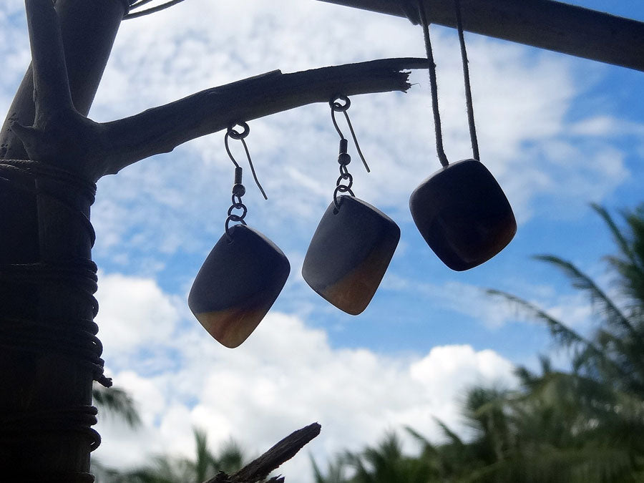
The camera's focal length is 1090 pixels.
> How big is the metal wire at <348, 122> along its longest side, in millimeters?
Looks like 20 millimeters.
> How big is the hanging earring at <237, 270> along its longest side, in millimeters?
Looks like 54 millimeters.
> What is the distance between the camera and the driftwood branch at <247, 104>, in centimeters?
Roughly 25.7 centimeters from the viewpoint.
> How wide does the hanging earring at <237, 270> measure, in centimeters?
Maybe 2.1 centimeters.
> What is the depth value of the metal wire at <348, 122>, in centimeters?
It's roughly 26.6 centimeters from the lens.
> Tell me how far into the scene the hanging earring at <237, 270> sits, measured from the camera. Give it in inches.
It's roughly 10.3 inches from the lens.
